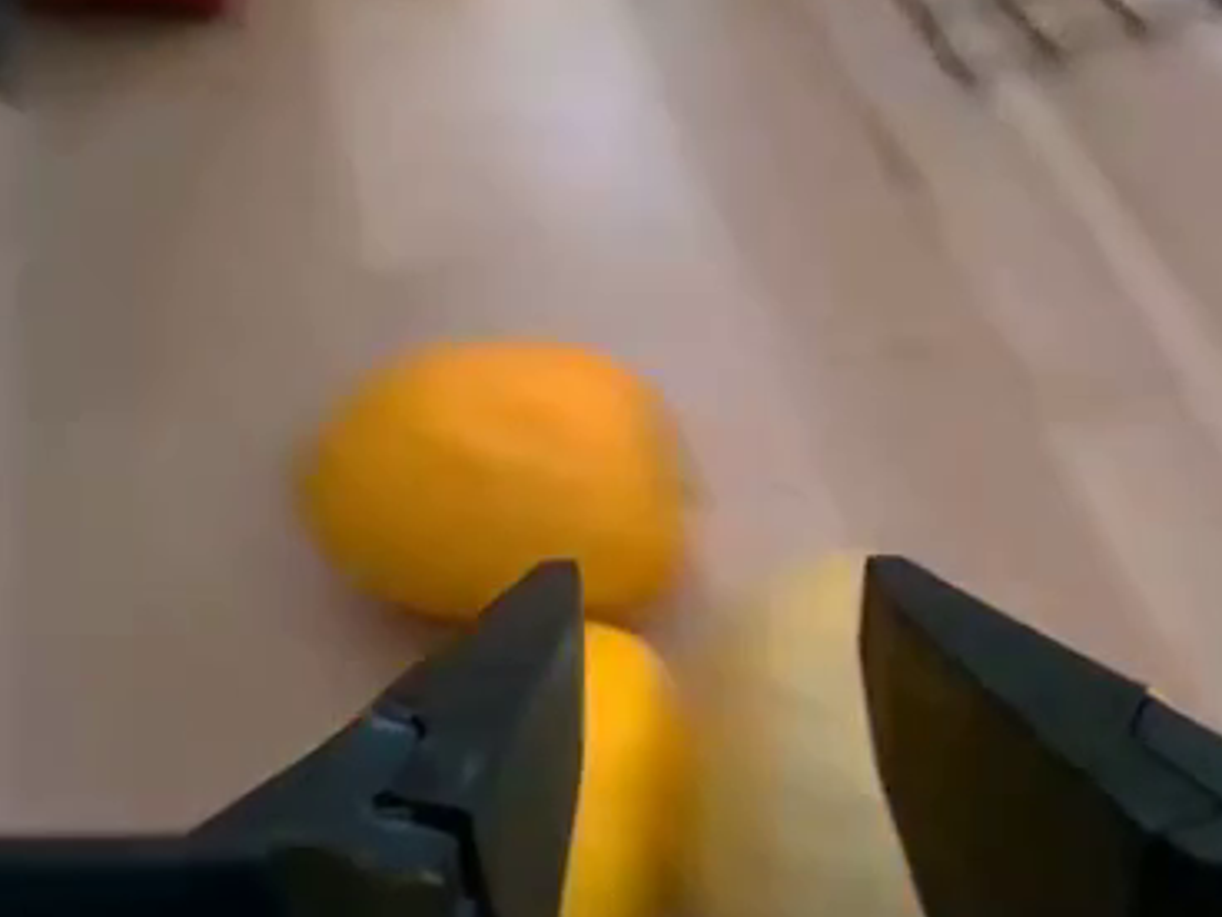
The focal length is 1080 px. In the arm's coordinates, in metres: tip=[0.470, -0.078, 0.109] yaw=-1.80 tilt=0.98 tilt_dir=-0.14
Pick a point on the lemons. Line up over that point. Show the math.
Lemons: at (795, 802)
Where the gripper would land: (736, 798)
Error right in the image ≈ 0.009 m
Error up in the image ≈ -0.002 m
Image right, in the arm's axes = (cos(yaw), sin(yaw)) = (cos(-1.80), sin(-1.80)) = (-0.227, -0.974)
Image up, in the arm's axes = (-sin(yaw), cos(yaw)) = (0.974, -0.227)
Move = error right * image right + error up * image up = 0.009 * (-0.227, -0.974) + (-0.002) * (0.974, -0.227) = (-0.004, -0.008) m
Goal = tip + move = (0.470, -0.078) + (-0.004, -0.008) = (0.466, -0.086) m
Length of the move = sqrt((-0.004)^2 + (-0.008)^2) = 0.009 m
Lined up already (within 0.02 m)? 0.009 < 0.02, so yes
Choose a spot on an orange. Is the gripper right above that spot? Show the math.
Orange: at (496, 470)
Where the gripper would land: (736, 798)
Error right in the image ≈ -0.038 m
Error up in the image ≈ 0.058 m
Image right, in the arm's axes = (cos(yaw), sin(yaw)) = (cos(-1.80), sin(-1.80)) = (-0.227, -0.974)
Image up, in the arm's axes = (-sin(yaw), cos(yaw)) = (0.974, -0.227)
Move = error right * image right + error up * image up = -0.038 * (-0.227, -0.974) + 0.058 * (0.974, -0.227) = (0.065, 0.024) m
Goal = tip + move = (0.470, -0.078) + (0.065, 0.024) = (0.535, -0.054) m
Length of the move = sqrt(0.065^2 + 0.024^2) = 0.069 m
Lined up (within 0.02 m)? 0.069 >= 0.02, so no
